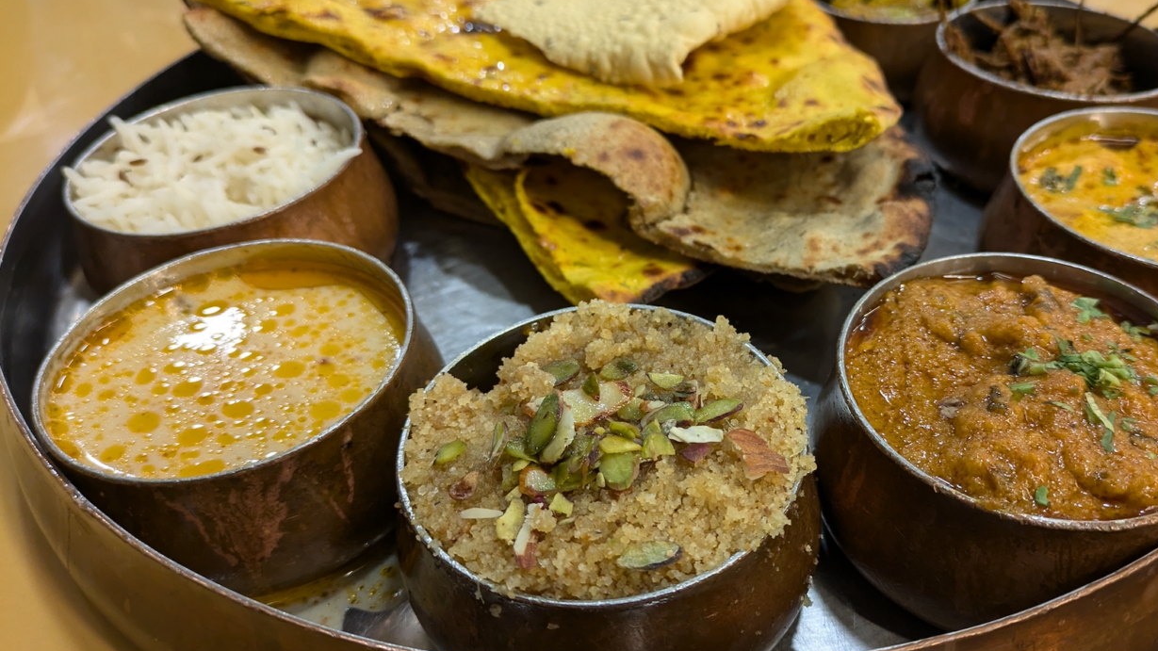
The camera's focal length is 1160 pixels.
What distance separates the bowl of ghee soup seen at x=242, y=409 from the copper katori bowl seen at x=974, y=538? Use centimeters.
16.5 cm

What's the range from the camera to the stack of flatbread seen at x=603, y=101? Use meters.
0.344 m

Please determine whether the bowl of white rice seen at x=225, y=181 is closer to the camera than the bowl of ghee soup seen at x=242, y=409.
nope

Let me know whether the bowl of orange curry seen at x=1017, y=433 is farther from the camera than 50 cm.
nope

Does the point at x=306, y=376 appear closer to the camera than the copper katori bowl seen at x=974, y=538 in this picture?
nope

